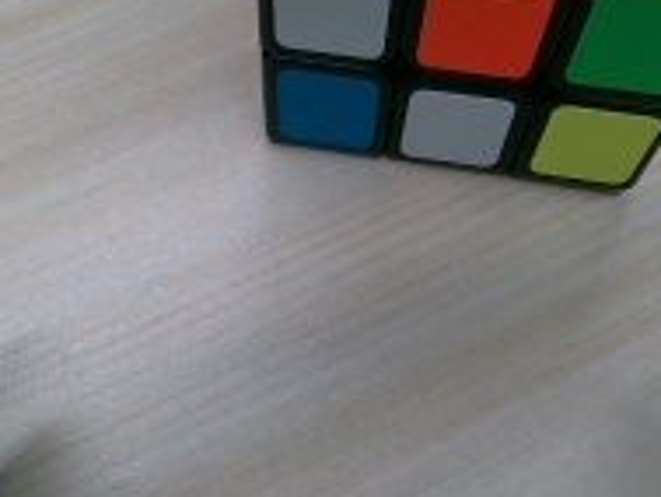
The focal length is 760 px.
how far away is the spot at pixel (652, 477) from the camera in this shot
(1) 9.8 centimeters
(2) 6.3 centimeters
(1) 9.8 centimeters

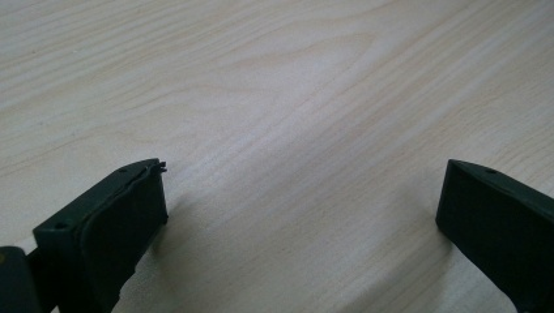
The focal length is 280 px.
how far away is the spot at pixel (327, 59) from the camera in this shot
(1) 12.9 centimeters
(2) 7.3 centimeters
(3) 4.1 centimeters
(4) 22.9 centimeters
(1) 12.9 centimeters

